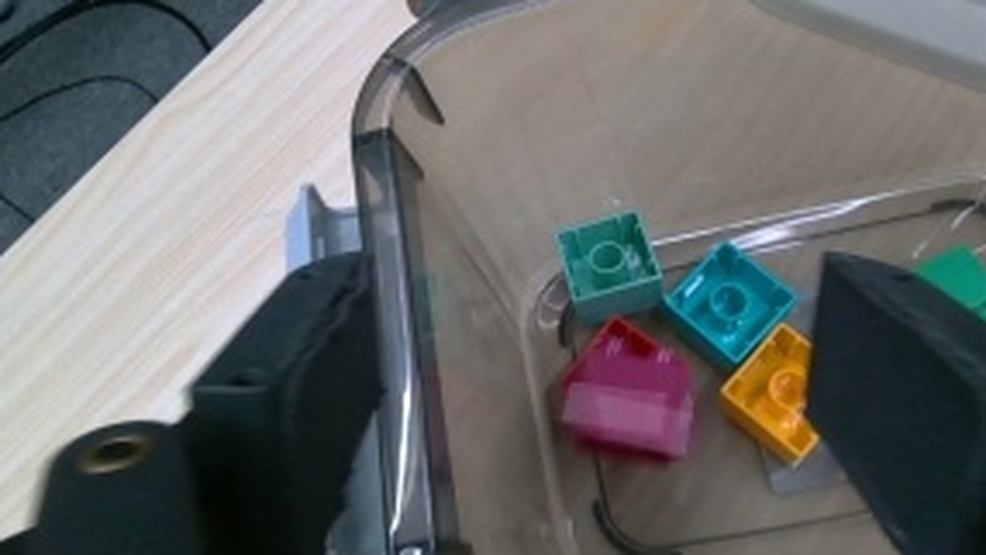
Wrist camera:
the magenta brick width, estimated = 4.5 centimeters
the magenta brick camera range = 25.0 centimeters
